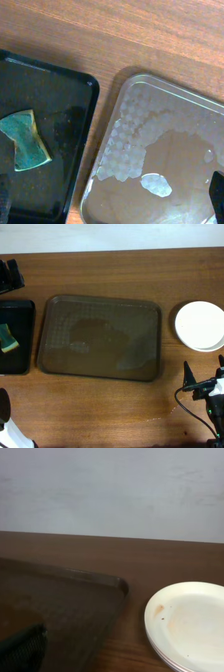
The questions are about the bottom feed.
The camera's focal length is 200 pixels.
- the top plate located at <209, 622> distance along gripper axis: 17.6 cm.
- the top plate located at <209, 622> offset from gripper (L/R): 10.5 cm to the right.
